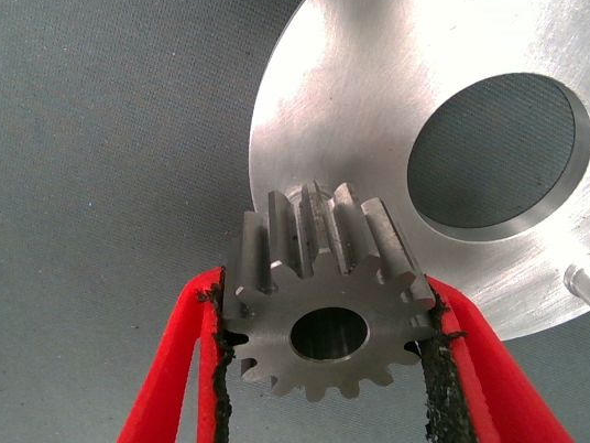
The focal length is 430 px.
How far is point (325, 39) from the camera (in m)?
0.099
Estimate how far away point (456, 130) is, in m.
0.115
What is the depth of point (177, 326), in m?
0.076
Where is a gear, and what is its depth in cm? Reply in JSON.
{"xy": [329, 299], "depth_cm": 7.6}
